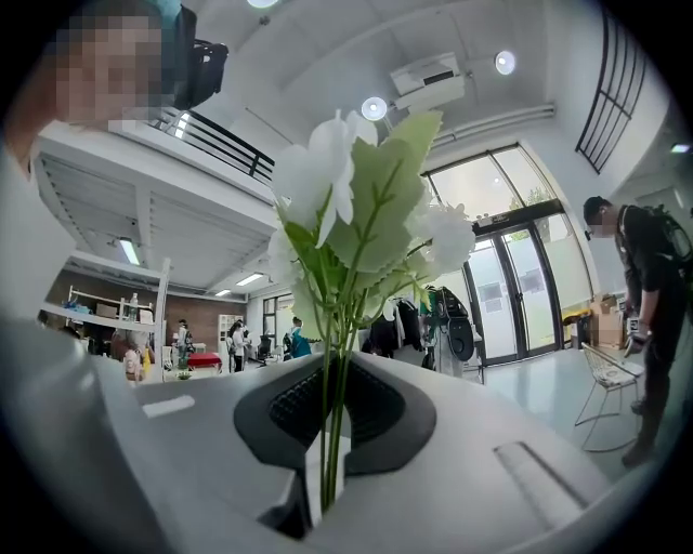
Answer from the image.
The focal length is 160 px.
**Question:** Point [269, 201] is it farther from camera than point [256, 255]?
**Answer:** nope

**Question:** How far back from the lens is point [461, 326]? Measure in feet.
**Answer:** 4.9ft

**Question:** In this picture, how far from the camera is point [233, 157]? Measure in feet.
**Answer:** 5.7ft

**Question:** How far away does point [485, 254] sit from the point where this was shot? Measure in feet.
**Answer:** 8.2ft

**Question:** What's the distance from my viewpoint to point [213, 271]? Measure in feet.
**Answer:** 11.3ft

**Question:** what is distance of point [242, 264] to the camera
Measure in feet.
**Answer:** 10.0ft

